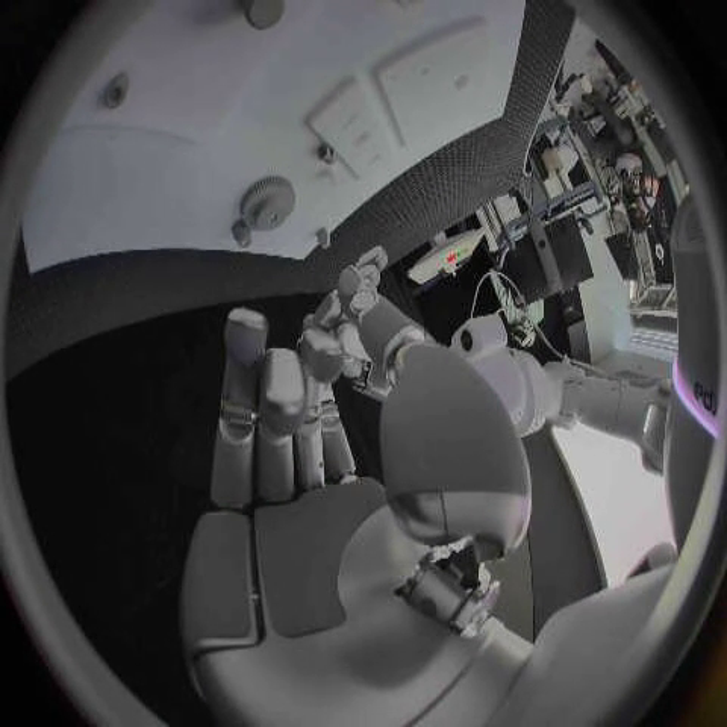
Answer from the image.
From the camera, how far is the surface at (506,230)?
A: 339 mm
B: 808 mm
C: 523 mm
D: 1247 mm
B
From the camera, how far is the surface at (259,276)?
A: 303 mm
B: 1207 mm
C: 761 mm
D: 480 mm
A
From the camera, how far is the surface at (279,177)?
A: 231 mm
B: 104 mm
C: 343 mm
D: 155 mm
D
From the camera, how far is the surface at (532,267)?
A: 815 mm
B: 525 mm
A
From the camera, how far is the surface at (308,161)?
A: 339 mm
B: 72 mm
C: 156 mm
C
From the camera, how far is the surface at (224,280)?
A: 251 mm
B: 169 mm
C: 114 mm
A
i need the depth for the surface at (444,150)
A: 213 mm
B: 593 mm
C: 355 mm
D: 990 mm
A
